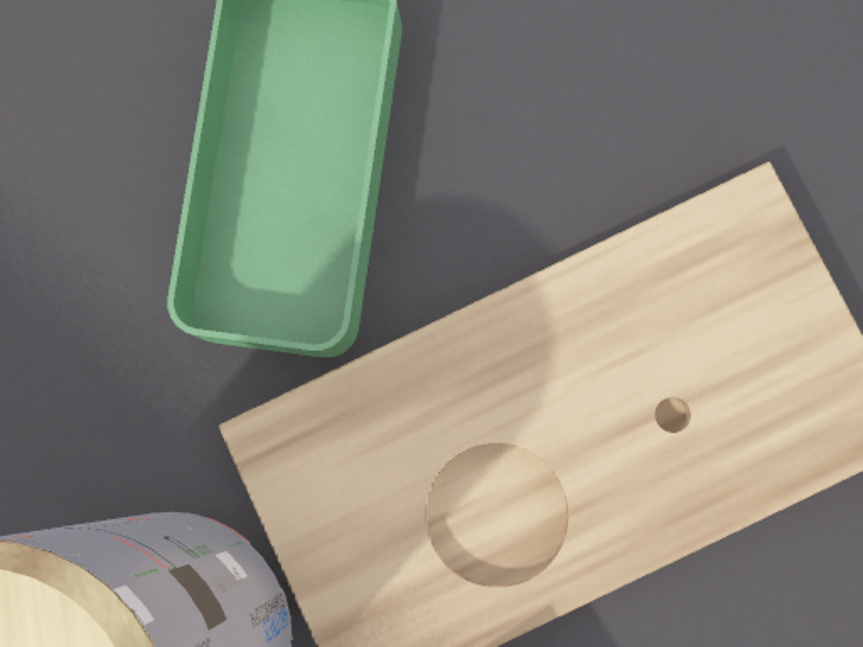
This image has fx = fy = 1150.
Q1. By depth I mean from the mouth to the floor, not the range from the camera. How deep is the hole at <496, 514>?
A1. 0.3 in

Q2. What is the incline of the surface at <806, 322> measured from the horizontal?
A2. 0 degrees

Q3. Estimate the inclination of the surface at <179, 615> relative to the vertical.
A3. 0 degrees

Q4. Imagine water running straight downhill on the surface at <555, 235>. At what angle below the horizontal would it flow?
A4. 0 degrees

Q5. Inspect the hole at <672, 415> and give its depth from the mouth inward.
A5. 0.3 in

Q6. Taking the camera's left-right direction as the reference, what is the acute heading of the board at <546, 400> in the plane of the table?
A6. 25 degrees

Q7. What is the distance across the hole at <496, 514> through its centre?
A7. 1.5 in

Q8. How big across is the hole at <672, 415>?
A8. 0.4 in

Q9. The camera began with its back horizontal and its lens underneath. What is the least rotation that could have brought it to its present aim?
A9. 7 degrees

